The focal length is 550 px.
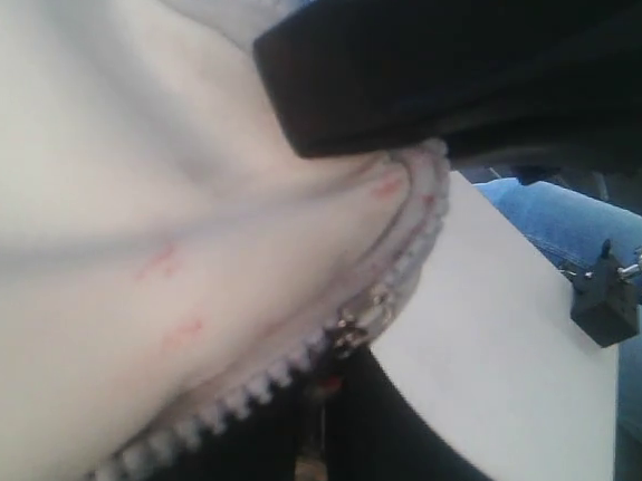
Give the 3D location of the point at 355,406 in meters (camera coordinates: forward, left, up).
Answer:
(0.085, -0.005, -0.025)

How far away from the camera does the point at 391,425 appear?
80 mm

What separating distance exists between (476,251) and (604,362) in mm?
144

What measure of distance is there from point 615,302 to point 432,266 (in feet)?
0.53

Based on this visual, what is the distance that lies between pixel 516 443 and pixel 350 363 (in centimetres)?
32.3

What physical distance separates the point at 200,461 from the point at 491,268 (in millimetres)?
421

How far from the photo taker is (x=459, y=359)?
0.39 m

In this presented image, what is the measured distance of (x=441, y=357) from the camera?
0.38 meters

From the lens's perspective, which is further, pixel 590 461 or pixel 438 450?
pixel 590 461

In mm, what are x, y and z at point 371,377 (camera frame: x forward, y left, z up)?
(94, -8, -23)

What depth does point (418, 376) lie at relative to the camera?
35.7 centimetres

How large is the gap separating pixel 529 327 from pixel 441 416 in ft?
0.45

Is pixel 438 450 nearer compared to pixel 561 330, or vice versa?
pixel 438 450

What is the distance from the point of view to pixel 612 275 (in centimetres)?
47.8

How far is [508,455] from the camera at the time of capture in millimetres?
366

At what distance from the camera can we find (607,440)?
16.73 inches

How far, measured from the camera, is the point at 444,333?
0.39 metres

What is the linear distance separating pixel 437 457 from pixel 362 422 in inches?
0.47

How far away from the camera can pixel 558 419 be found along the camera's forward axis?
0.41 metres

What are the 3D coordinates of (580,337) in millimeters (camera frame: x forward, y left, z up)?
(476, -218, -81)

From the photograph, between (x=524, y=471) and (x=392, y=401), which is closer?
(x=392, y=401)
